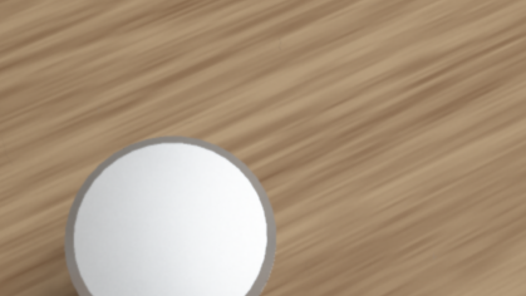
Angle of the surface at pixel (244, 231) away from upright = 90°
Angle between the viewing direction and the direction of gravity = 17°
